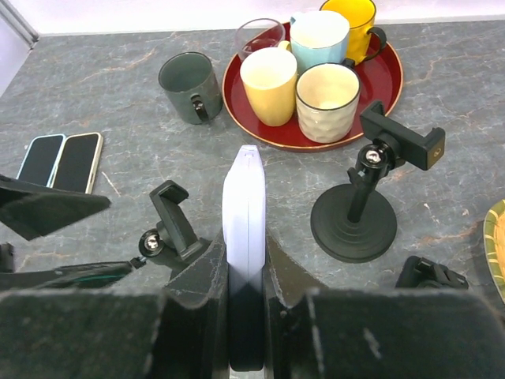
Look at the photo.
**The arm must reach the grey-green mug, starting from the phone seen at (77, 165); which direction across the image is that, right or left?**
Right

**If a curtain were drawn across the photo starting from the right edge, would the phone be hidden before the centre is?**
No

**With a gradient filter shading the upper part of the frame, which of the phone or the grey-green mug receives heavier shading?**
The grey-green mug

